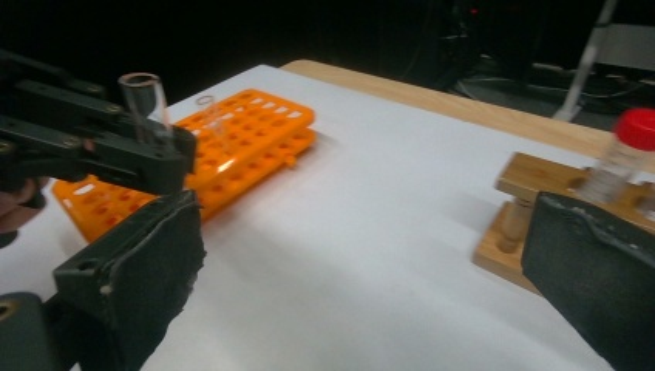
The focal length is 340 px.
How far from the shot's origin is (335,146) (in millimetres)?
398

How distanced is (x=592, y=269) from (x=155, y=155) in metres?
0.161

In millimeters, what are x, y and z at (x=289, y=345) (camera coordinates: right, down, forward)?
(-24, 107, 224)

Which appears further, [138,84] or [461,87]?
[461,87]

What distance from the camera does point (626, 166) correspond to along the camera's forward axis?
0.539 ft

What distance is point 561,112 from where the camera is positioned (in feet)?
4.826

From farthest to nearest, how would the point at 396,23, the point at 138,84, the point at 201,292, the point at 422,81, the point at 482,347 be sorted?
the point at 422,81 → the point at 396,23 → the point at 201,292 → the point at 482,347 → the point at 138,84

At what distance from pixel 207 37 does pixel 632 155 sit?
1.260 m

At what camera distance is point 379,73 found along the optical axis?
159.8 centimetres

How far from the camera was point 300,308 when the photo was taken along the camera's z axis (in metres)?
0.244

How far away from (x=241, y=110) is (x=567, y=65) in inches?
79.52

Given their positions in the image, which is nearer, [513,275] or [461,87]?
[513,275]

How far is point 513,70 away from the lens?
5.168 feet

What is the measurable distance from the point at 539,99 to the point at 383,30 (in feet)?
2.807

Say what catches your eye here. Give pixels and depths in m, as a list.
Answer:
- red-capped tube [629,152]: 0.160 m

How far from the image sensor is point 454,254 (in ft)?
0.872

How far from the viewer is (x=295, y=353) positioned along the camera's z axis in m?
0.219

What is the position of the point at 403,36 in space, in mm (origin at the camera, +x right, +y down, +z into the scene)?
(340, -655, 1460)
